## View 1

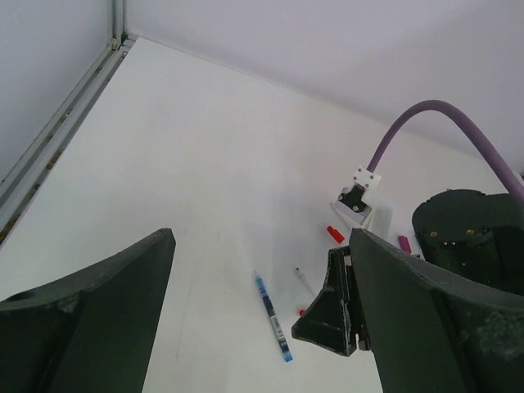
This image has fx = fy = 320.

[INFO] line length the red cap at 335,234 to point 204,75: 43.8 centimeters
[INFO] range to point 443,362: 7.3 centimeters
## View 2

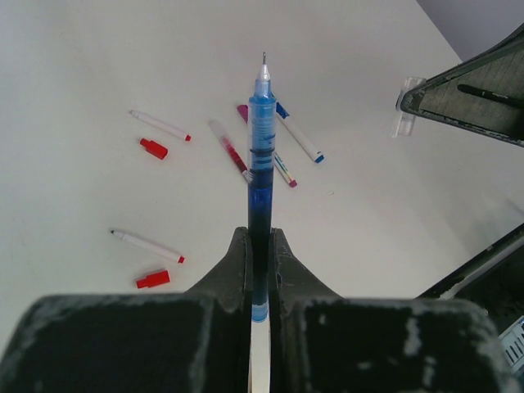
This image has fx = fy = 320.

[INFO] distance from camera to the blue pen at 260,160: 11.2 centimeters
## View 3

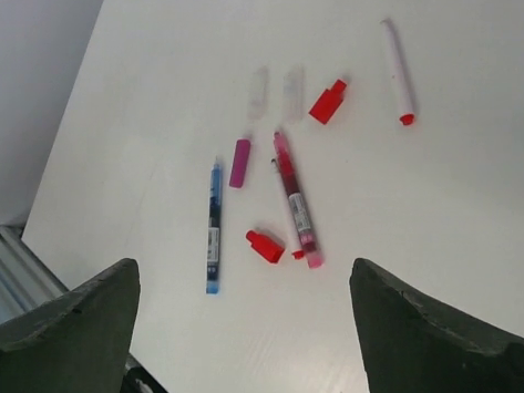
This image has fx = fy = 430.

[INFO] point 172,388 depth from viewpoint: 38.5 centimeters
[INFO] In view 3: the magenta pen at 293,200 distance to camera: 33.6 centimeters
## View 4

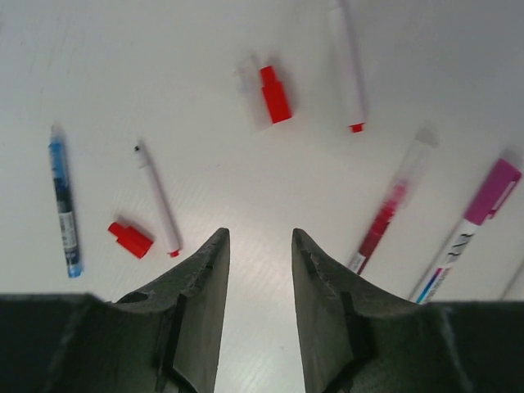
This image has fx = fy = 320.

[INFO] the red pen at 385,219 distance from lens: 21.1 centimeters
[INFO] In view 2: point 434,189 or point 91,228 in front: Point 91,228
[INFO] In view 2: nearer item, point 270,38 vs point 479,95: Point 479,95
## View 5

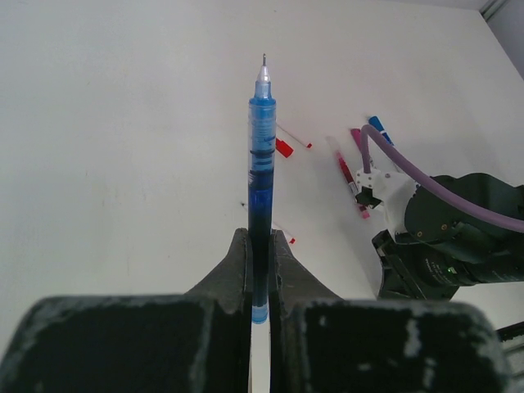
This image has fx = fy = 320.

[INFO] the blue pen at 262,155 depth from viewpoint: 11.0 centimeters
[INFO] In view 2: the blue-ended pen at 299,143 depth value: 46.7 centimeters
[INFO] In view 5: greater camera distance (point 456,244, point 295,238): Point 295,238
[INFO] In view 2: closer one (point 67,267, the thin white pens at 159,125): Point 67,267
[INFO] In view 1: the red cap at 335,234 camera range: 54.0 centimeters
